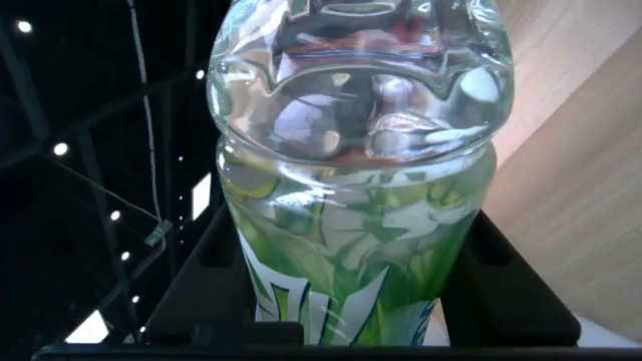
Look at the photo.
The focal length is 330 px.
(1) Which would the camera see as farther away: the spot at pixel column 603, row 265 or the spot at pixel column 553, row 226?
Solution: The spot at pixel column 553, row 226 is more distant.
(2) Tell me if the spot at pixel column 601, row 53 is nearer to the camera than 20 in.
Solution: Yes
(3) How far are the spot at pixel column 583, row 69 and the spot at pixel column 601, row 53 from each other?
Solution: About 0.7 in.
